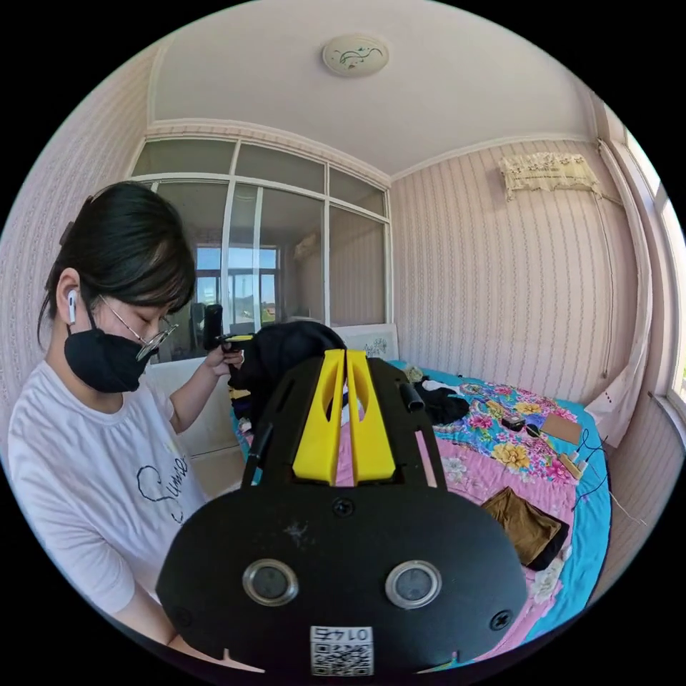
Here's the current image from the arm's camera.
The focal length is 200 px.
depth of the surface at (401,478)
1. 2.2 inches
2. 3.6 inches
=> 1
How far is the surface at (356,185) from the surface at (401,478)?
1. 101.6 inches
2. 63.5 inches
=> 1
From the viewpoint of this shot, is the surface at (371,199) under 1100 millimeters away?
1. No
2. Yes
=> 1
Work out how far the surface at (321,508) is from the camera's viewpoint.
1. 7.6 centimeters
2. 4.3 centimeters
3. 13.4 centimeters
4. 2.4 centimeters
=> 2
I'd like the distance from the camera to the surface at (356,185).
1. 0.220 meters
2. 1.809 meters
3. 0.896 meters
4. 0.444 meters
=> 2
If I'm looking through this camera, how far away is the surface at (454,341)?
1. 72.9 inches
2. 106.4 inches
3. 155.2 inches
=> 1
